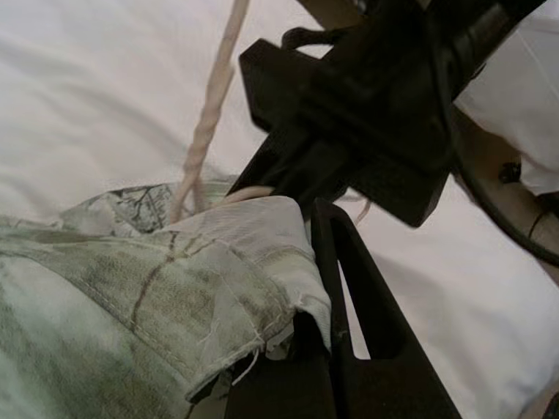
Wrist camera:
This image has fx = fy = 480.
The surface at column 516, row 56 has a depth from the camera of 904 mm.
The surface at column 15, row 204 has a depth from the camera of 374 mm.
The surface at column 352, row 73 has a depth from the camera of 196 mm.
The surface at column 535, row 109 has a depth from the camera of 939 mm.
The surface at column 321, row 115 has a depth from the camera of 202 mm.
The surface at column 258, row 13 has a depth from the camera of 546 mm.
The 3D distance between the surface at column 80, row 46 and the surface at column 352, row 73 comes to 355 mm.
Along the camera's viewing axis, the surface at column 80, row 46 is 456 mm out.
